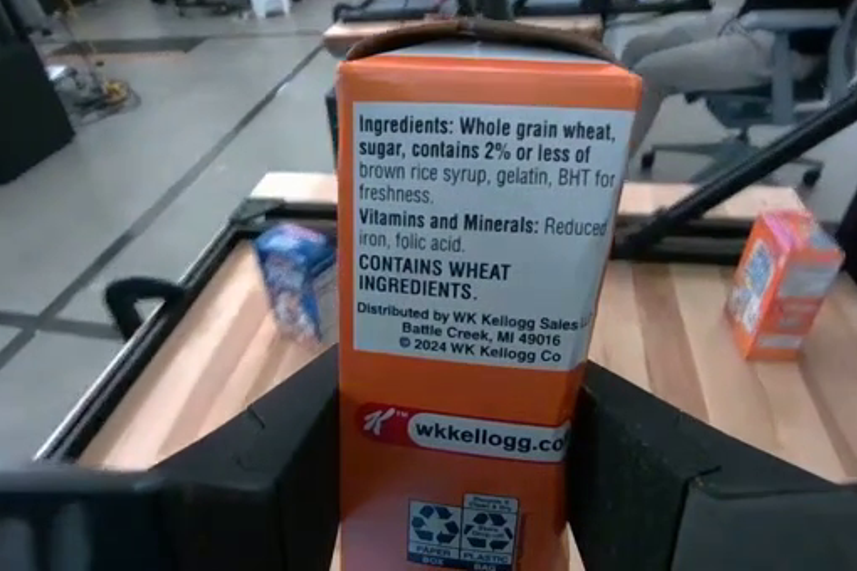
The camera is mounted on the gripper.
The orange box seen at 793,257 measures 77 millimetres across.
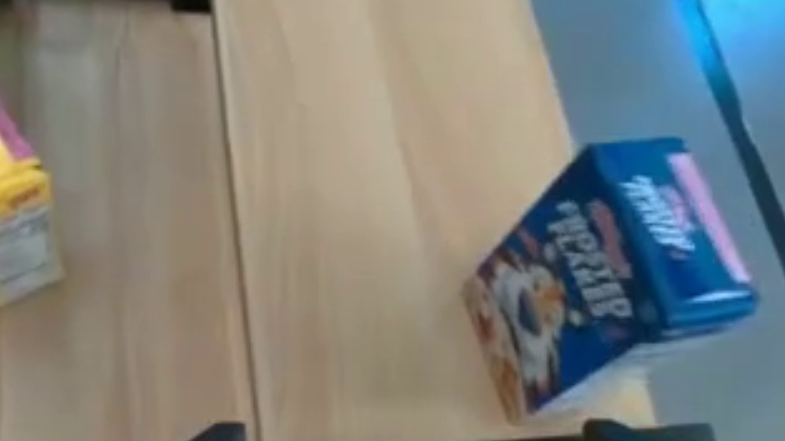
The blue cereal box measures 78 millimetres across.
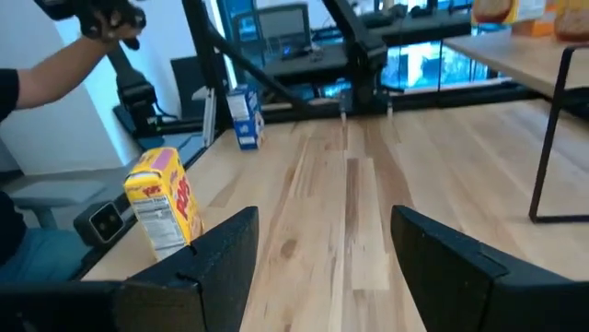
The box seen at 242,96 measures 63 millimetres across.
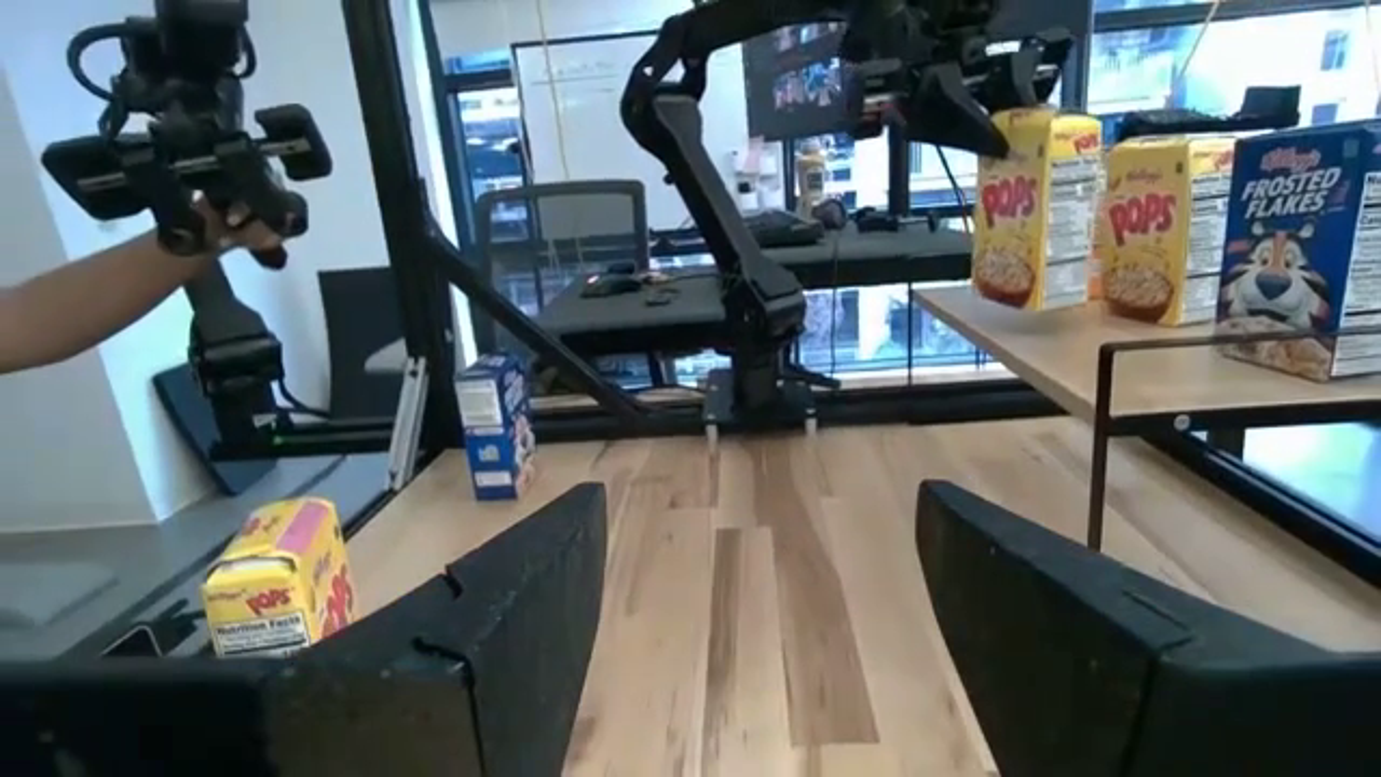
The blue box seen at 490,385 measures 61 millimetres across.
